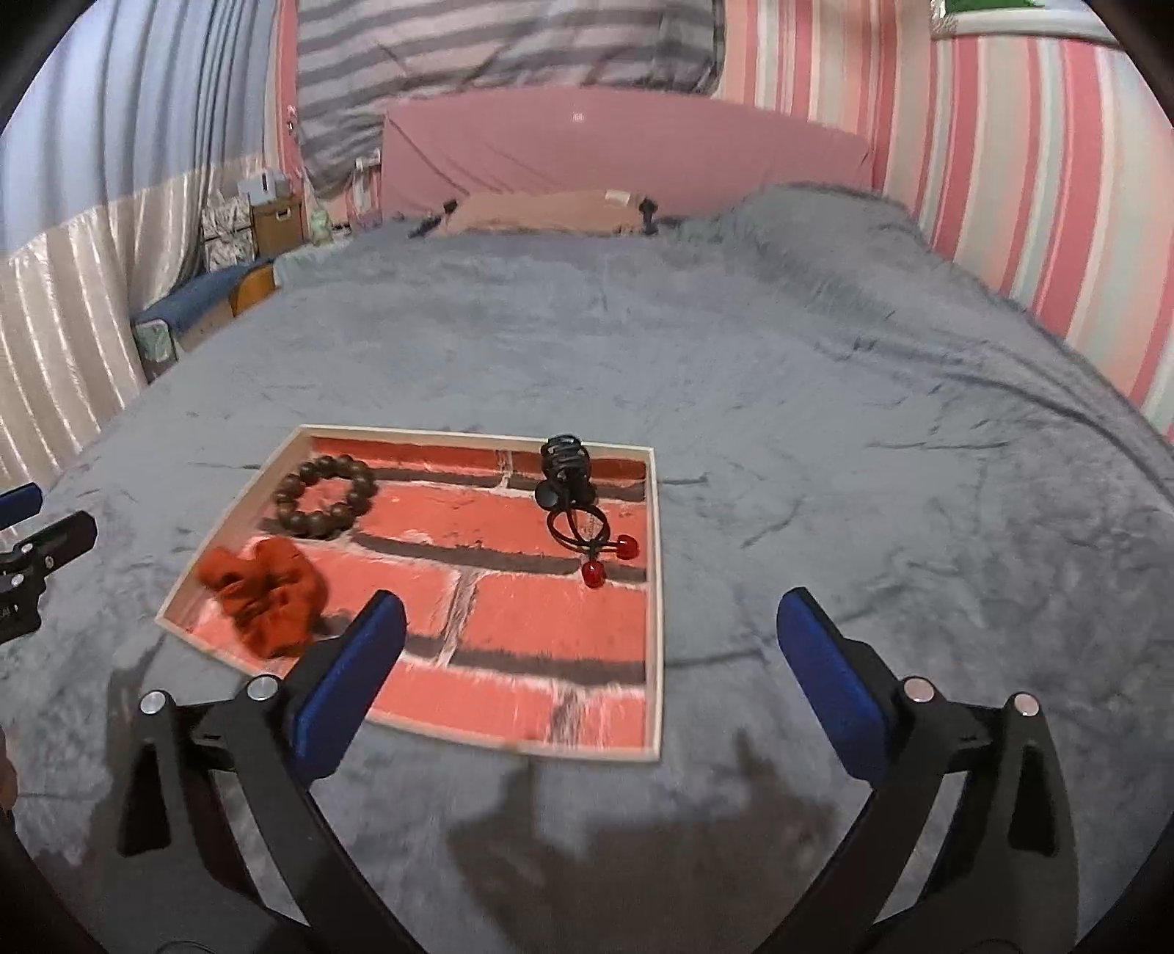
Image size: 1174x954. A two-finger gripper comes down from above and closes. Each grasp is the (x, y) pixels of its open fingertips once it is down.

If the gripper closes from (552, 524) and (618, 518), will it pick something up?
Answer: No

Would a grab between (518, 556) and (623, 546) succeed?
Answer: No

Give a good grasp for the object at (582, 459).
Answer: [[533, 500], [604, 495]]

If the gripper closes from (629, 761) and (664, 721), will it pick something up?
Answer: No

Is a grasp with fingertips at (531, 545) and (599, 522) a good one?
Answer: No

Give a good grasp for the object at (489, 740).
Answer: [[616, 673], [680, 724]]

